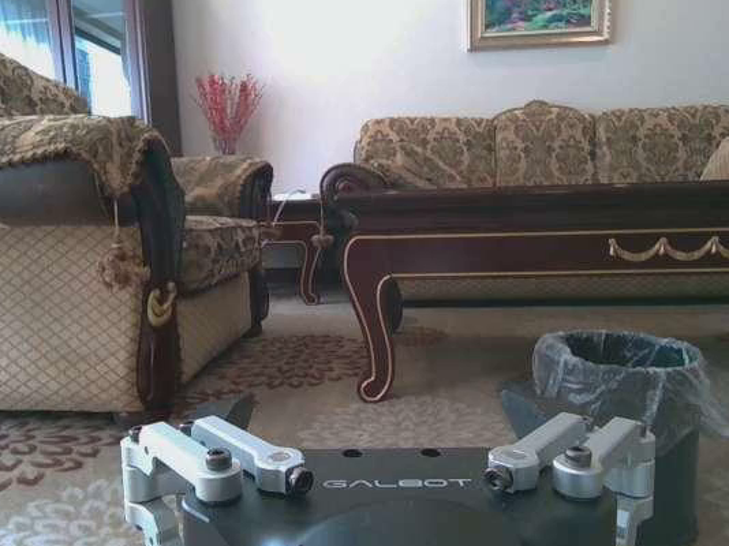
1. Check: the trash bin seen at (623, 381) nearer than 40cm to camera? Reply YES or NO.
NO
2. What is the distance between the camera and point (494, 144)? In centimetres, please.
296.2
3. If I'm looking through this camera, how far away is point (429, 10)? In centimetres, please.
315.4
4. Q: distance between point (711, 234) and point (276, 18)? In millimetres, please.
2808
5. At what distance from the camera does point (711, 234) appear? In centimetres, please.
120.6
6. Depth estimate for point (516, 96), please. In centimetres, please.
318.2
